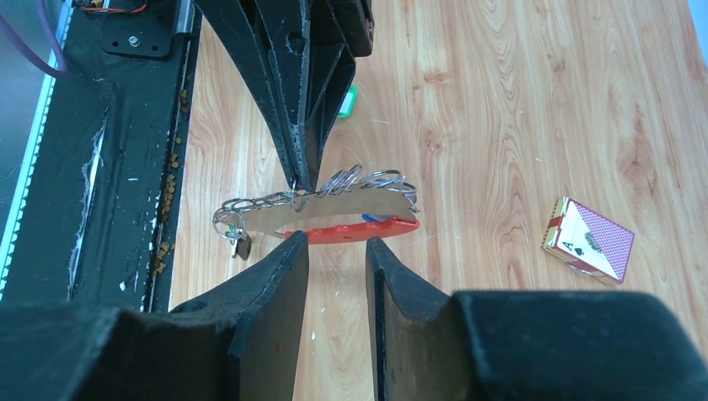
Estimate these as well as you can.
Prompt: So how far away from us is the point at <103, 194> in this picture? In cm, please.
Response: The point at <103, 194> sits about 35.1 centimeters away.

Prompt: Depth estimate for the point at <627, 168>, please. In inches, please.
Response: Its depth is about 18.0 inches.

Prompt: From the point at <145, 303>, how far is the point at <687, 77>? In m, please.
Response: I get 0.753 meters.

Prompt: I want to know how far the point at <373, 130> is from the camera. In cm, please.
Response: It's about 41.5 centimeters away.

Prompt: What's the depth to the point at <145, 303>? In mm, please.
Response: The point at <145, 303> sits about 337 millimeters away.

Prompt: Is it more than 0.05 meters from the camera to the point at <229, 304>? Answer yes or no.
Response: Yes.

